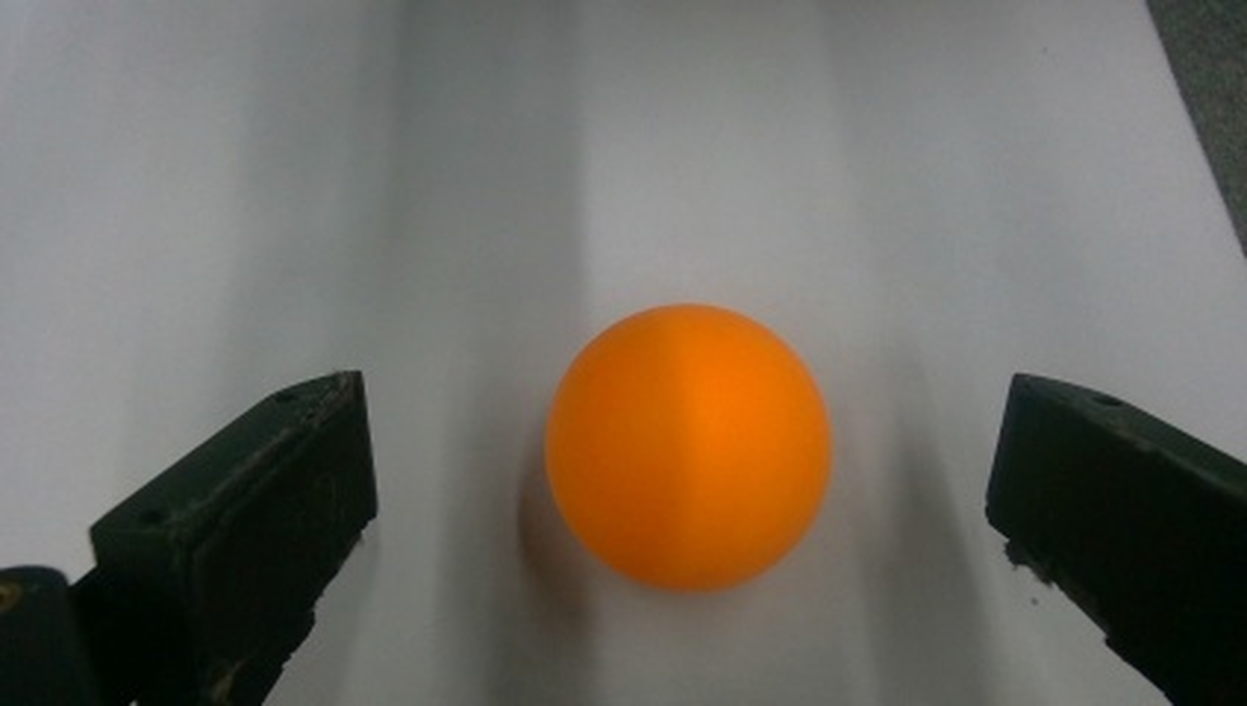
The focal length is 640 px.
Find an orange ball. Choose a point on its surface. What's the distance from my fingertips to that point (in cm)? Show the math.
Where the fingertips would meet: pixel (681, 389), depth ≈ 11.2 cm
Orange ball: pixel (692, 442), depth ≈ 7.7 cm
Ahead = object depth − fingertip depth = 7.7 − 11.2 = -3.5 cm
Right of the fingertips ≈ -0.2 cm
Down from the fingertips ≈ 0.4 cm
Total distance = √(ahead² + right² + down²) = √((-3.5)² + (-0.2)² + 0.4²) = 3.5 cm
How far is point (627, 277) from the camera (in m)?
0.122
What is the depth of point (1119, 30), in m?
0.129
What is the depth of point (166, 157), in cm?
14.0
